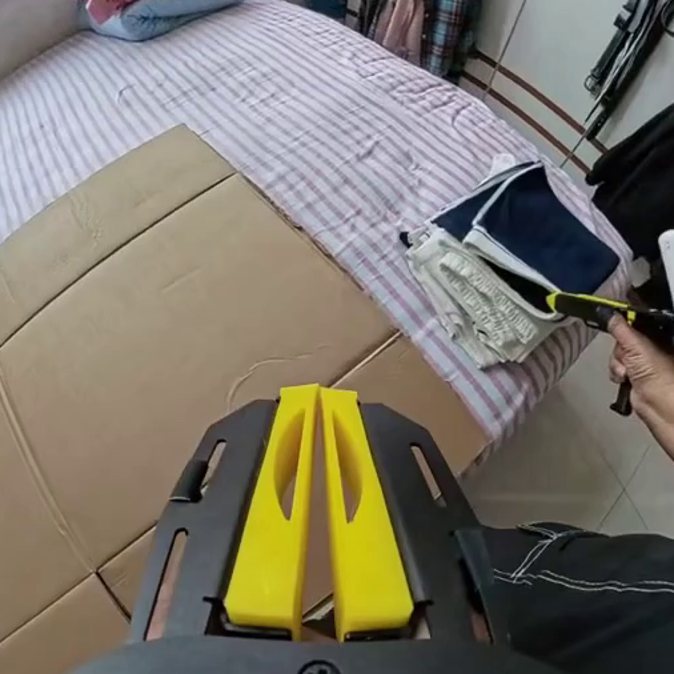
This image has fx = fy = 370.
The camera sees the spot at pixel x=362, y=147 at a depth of 1098 mm.
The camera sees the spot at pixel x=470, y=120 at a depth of 1244 mm.
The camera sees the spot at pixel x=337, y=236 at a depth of 940 mm.
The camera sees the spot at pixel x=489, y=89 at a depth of 2012 mm.
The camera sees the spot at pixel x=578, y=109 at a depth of 1685 mm.
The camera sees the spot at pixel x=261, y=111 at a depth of 1128 mm.
